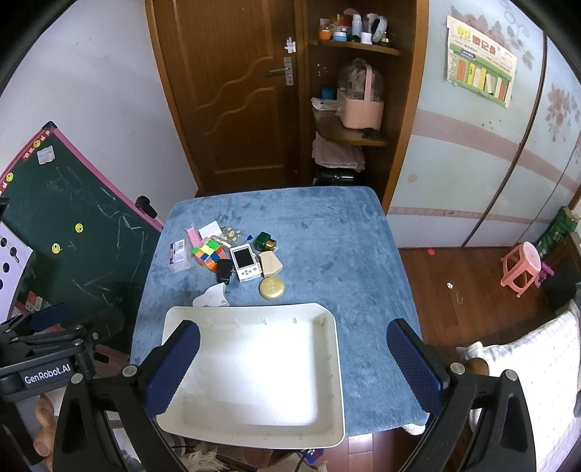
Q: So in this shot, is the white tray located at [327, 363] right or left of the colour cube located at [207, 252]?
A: Right.
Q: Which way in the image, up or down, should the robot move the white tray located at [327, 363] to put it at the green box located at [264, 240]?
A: Up.
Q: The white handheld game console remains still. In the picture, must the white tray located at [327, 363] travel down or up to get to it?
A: Up.
